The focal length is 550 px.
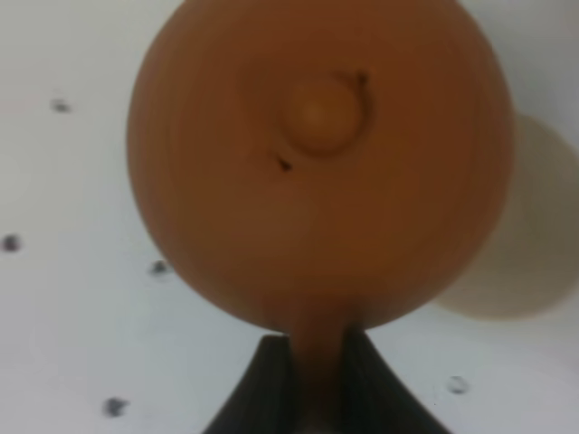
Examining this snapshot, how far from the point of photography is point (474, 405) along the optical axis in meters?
0.277

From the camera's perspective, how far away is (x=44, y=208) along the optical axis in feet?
0.974

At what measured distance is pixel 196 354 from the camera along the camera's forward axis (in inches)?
11.18

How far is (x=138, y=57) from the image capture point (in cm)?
31.7

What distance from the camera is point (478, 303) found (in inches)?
11.21

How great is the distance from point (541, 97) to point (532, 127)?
21mm

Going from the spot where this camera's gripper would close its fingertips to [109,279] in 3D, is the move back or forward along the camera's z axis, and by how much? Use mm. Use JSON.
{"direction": "forward", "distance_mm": 167}

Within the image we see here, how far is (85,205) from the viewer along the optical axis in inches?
11.63

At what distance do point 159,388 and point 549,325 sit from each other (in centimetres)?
20.1

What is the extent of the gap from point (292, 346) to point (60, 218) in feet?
0.737

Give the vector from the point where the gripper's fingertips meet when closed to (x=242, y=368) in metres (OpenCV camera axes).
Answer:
(-0.028, 0.047, 0.162)

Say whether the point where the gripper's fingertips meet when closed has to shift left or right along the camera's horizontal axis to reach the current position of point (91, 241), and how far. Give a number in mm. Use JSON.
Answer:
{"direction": "left", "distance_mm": 107}

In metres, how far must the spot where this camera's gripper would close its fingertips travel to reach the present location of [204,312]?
0.175

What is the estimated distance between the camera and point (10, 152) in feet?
1.007

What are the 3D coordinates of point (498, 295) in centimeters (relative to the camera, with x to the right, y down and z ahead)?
(10.6, 3.9, 28.5)

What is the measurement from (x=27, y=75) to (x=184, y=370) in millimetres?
188

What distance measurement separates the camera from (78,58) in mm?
318

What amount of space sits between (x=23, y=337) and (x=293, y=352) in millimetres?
225

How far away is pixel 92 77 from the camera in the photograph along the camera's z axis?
0.315 meters

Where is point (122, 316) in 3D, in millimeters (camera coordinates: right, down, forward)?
(-87, 51, 286)

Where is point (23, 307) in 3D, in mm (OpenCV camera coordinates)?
(-137, 46, 285)

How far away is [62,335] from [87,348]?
0.014 m
